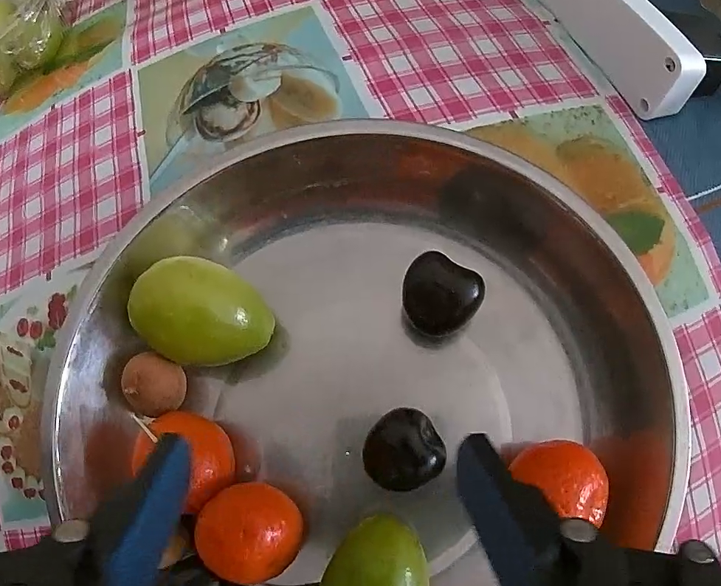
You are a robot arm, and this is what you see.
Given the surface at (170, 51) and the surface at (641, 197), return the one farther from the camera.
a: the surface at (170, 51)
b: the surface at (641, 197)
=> a
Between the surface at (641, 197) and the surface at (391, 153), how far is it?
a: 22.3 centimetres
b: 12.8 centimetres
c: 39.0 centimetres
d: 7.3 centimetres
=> b
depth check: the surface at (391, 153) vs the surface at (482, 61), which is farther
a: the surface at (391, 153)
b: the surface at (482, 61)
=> b
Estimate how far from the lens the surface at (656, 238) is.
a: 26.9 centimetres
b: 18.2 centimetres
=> b
